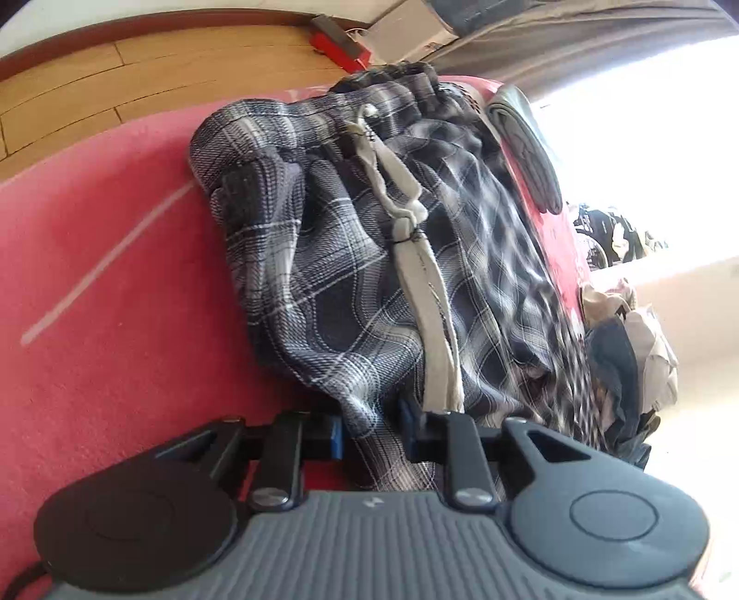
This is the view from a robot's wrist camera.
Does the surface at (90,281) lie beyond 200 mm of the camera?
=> nope
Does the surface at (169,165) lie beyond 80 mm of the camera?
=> yep
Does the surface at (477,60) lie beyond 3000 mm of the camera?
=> nope
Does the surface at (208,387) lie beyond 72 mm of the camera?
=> yep
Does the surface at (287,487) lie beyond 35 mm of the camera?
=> yep
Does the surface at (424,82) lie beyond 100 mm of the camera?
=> yep
